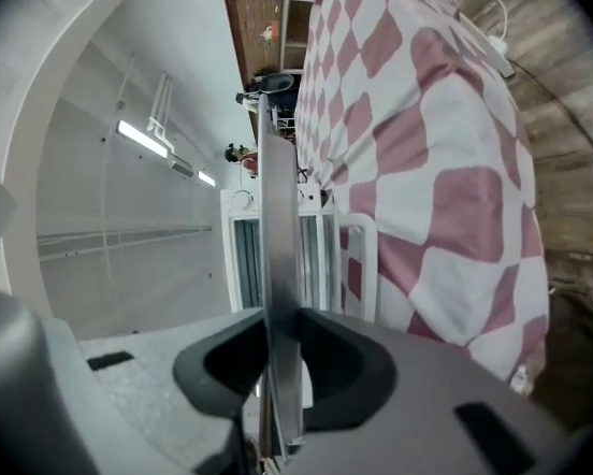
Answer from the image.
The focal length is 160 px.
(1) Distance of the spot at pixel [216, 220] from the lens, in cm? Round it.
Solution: 581
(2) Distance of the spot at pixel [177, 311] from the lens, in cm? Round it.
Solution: 336
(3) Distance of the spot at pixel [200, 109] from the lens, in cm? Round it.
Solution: 289
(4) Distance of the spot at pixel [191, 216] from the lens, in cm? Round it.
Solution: 436
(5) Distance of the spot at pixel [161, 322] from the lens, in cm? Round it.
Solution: 268
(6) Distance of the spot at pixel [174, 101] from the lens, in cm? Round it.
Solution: 236
